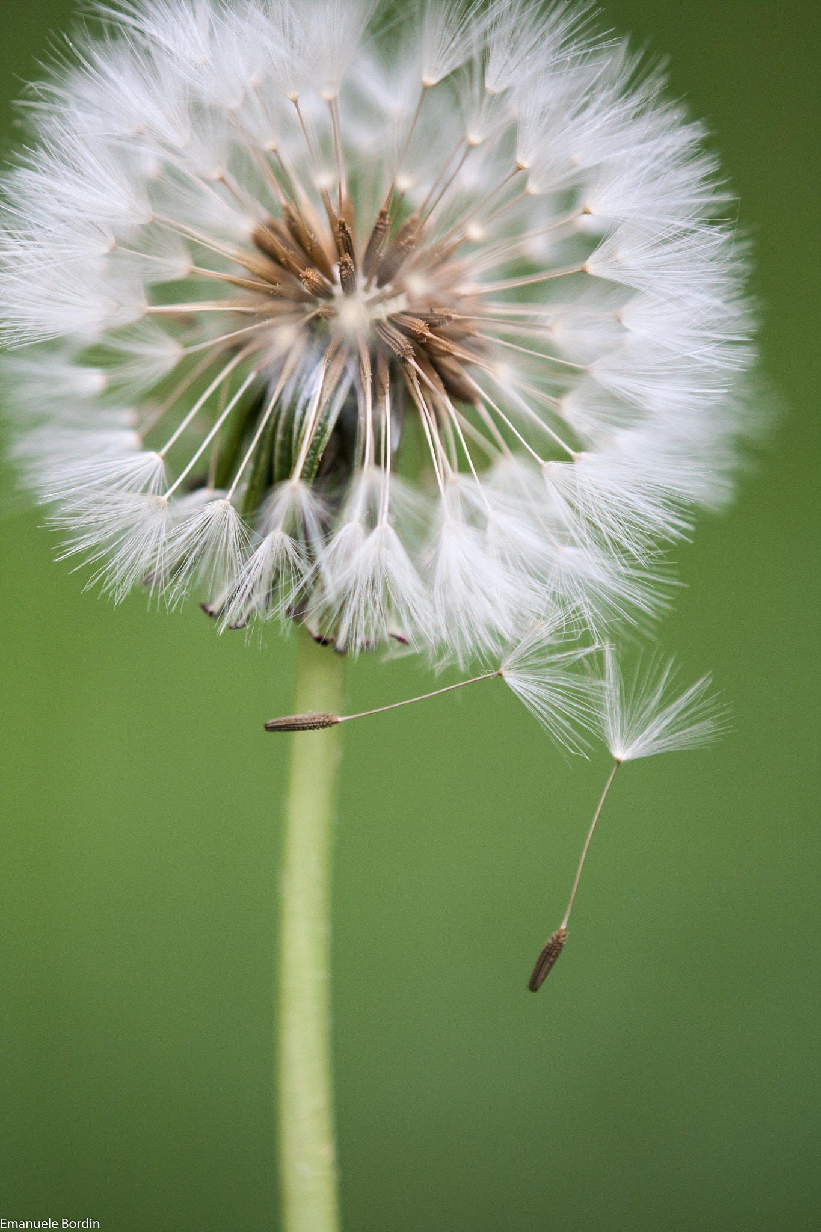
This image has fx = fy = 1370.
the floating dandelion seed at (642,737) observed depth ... 7.3 centimetres.
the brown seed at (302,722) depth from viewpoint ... 6.7 centimetres.
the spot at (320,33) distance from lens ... 7.0 centimetres.
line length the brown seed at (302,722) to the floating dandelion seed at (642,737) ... 1.9 centimetres.
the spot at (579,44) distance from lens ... 7.2 centimetres.
